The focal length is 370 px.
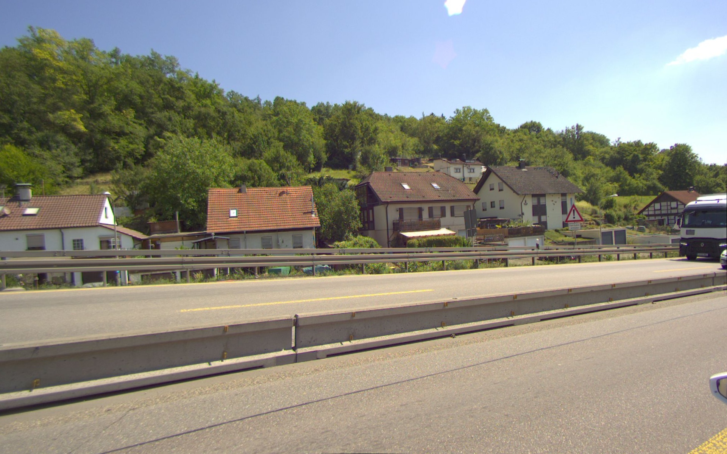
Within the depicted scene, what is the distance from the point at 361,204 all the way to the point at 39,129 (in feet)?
155

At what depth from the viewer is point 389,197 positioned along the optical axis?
131 feet

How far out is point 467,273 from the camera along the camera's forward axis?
1311 cm

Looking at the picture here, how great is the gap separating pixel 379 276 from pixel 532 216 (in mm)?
52296

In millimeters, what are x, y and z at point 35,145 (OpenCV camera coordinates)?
(-44185, -10845, 49745)

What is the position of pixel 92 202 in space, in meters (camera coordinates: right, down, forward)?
(-25.04, -2.35, 34.12)

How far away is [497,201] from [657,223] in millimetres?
30809

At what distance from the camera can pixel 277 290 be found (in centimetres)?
888

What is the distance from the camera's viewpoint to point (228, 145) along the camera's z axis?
6240 centimetres

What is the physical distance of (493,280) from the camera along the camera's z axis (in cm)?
1134

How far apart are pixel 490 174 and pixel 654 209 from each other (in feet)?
139

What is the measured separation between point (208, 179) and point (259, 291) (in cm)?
3862

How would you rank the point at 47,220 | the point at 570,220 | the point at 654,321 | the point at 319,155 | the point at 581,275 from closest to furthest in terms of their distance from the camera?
the point at 654,321, the point at 581,275, the point at 570,220, the point at 47,220, the point at 319,155

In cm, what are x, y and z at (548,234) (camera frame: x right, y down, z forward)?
(2612, 61, 5343)

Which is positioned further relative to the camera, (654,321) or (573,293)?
(573,293)

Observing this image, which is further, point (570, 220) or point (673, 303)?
point (570, 220)

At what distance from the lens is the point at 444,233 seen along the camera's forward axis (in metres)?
39.5

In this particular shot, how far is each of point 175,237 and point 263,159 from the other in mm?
24428

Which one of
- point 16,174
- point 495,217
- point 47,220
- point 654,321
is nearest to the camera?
point 654,321

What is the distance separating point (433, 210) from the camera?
4265cm

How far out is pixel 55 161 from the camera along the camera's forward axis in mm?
50522

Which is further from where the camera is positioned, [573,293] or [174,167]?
[174,167]

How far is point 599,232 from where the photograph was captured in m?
51.2
